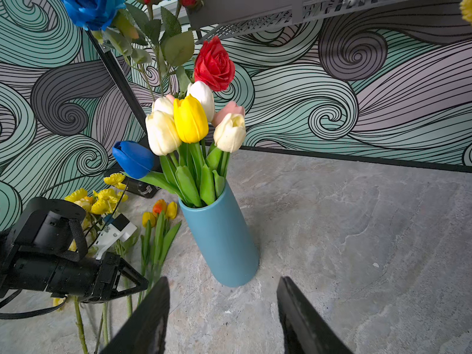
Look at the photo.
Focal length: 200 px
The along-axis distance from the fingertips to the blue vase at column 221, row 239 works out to 16.0 cm.
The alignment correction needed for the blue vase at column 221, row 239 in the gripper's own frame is 0.2 cm left and 12.1 cm down.
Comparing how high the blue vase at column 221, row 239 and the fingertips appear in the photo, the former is higher.
